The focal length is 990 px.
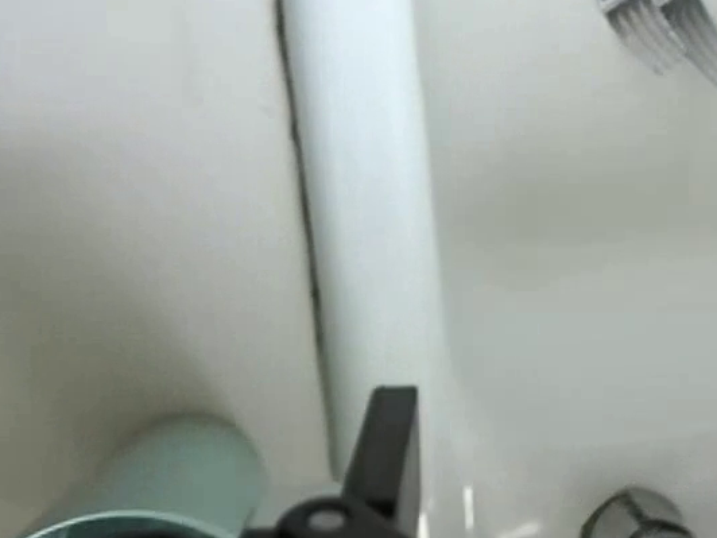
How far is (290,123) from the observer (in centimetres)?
36.0

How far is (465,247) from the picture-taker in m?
0.549

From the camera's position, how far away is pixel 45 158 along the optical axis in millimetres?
358

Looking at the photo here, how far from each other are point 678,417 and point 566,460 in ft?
0.160

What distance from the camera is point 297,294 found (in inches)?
14.54

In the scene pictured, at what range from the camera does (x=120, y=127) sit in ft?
1.173

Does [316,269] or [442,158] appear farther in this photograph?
[442,158]

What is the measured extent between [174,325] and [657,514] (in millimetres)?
194

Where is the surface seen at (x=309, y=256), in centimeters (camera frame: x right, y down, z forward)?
(-1.7, -0.4, 36.8)

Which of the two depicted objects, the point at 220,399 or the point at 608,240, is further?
the point at 608,240

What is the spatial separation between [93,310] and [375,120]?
0.396ft

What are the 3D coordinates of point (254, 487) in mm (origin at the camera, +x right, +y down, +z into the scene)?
(-35, 75, 344)

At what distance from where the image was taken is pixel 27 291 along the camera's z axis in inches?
14.38

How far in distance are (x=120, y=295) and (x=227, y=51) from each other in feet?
0.308

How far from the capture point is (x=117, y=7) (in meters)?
0.351

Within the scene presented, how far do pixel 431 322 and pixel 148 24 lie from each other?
14.2cm

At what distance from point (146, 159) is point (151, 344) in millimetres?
66

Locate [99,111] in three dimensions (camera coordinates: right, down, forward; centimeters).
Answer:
(-8.7, -5.4, 35.6)

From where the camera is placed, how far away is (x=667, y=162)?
1.805 ft

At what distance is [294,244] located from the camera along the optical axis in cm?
36.6
